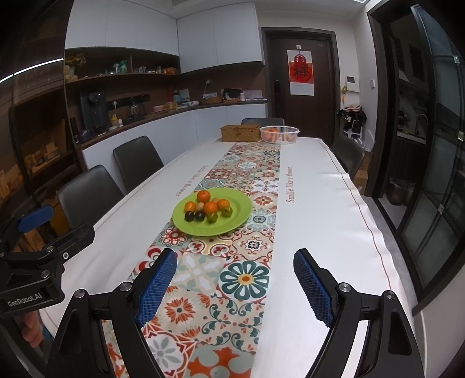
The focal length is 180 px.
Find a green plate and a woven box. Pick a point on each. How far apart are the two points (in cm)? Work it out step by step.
Green plate: at (235, 217), depth: about 45.6 cm
Woven box: at (240, 132), depth: about 111.7 cm
Difference across the image: about 48.5 cm
Depth difference = 111.7 - 45.6 = 66.1 cm
Total distance = sqrt(difference across the image^2 + depth difference^2) = sqrt(48.5^2 + 66.1^2) = 82.0 cm
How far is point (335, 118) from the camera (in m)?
1.92
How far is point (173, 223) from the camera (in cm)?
47.3
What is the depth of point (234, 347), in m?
0.20
